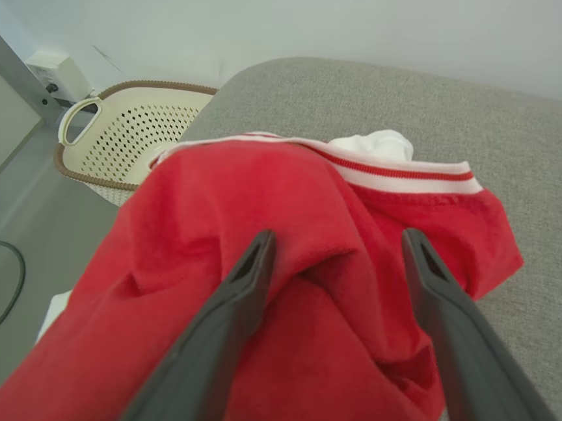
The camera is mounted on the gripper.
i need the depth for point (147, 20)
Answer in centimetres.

48.9 centimetres

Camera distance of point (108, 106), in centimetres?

62.5 centimetres

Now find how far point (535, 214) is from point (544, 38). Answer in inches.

10.6 inches

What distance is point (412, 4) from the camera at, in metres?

0.325 metres

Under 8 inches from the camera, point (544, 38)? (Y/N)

N

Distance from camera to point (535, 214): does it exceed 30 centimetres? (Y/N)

N

